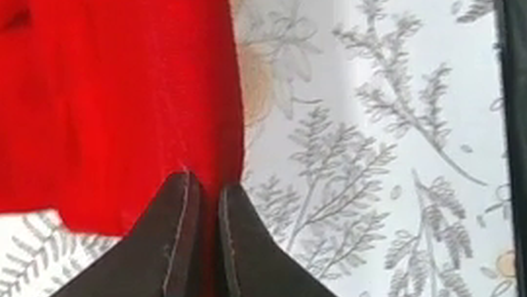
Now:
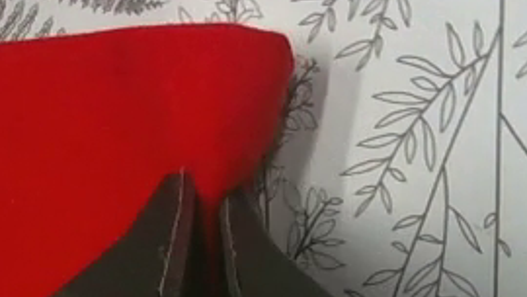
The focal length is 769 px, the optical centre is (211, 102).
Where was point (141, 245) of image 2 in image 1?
on the gripper
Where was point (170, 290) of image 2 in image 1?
on the gripper
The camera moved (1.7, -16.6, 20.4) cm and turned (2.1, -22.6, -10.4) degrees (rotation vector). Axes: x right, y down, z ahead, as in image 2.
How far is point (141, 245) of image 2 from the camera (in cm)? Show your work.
Same point in image 1: it moves with the camera, so can't triangulate
Estimated depth ~ 10.6 cm
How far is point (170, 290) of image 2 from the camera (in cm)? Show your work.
Same point in image 1: it moves with the camera, so can't triangulate
Estimated depth ~ 9.5 cm
